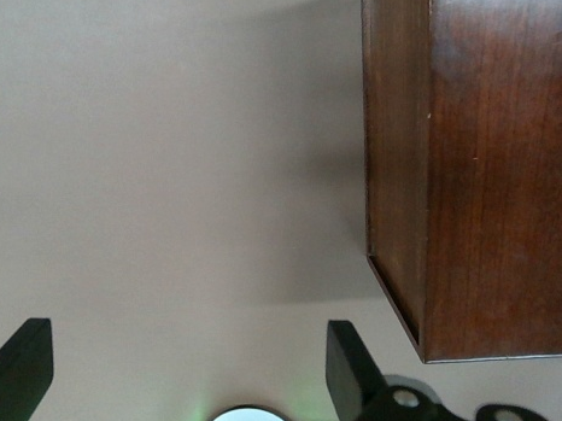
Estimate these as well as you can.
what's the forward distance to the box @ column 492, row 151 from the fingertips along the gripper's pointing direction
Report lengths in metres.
0.211

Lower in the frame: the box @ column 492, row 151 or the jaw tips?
the jaw tips

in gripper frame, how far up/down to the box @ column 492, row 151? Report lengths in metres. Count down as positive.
-0.057

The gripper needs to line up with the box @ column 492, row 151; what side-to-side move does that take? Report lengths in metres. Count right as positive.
0.228

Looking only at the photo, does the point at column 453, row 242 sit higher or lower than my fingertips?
higher

